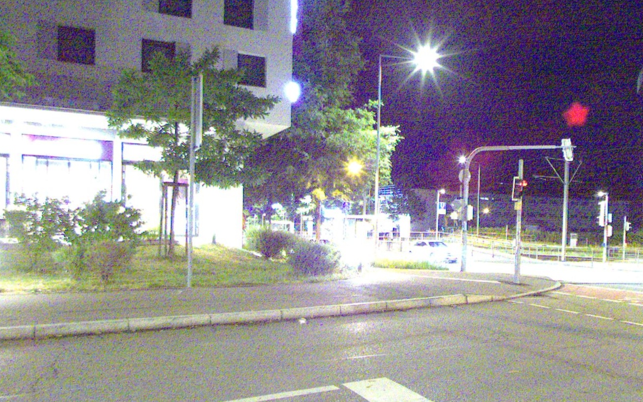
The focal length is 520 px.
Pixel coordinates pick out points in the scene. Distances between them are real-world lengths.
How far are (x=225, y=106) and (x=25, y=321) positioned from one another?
857 cm

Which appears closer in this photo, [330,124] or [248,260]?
[248,260]

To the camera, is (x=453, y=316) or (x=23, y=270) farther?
(x=23, y=270)

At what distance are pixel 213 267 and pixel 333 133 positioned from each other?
18455 mm

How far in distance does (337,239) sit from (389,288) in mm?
4136

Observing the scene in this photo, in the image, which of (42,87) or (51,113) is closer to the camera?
(51,113)

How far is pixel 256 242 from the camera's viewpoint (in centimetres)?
1750

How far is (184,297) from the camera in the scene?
8303 millimetres

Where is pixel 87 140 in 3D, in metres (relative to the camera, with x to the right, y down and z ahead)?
(-8.51, -2.10, 19.67)

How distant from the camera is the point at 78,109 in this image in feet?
55.9

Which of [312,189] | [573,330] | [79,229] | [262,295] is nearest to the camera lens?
[573,330]

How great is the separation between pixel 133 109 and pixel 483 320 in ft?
44.9

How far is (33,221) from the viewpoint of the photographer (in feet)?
35.8

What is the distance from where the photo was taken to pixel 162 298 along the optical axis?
8206 mm

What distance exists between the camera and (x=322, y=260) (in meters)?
12.5

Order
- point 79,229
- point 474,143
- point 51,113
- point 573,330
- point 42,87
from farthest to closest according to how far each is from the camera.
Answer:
point 474,143
point 42,87
point 51,113
point 79,229
point 573,330

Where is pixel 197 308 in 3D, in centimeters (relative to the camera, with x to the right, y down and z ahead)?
(-179, 151, 763)

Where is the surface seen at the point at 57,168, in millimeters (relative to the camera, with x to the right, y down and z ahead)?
(-9617, -1118, 19706)

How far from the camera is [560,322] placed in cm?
800

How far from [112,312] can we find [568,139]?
76.7ft

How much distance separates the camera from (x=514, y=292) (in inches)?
465

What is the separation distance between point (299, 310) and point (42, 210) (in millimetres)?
6575

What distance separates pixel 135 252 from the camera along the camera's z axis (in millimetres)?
14408
